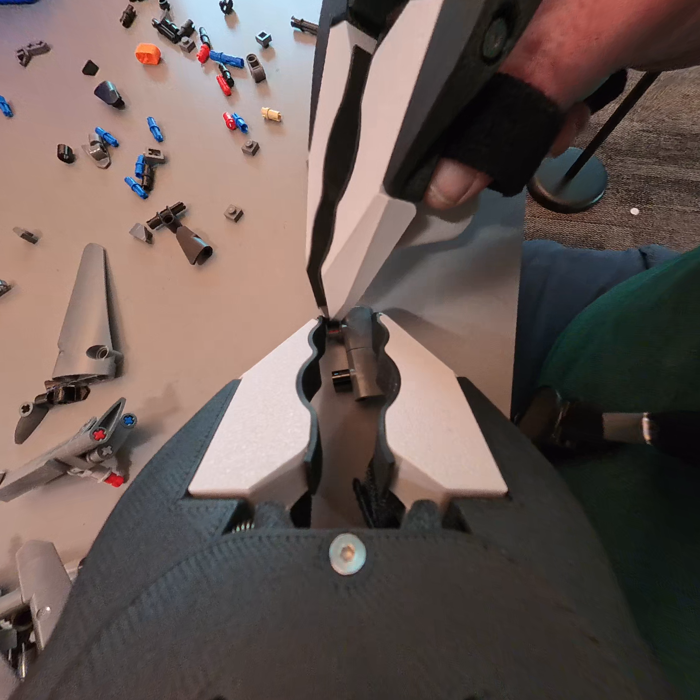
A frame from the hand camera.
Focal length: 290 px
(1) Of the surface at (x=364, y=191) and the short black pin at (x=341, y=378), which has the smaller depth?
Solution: The surface at (x=364, y=191).
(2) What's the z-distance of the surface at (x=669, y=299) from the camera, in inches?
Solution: 4.8 in.
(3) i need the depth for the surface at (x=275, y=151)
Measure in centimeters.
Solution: 18.4 cm.
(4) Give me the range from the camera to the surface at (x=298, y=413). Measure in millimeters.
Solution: 81 mm.
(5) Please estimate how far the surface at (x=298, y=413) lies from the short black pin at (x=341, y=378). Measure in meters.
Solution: 0.055 m.
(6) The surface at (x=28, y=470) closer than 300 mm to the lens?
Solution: Yep.
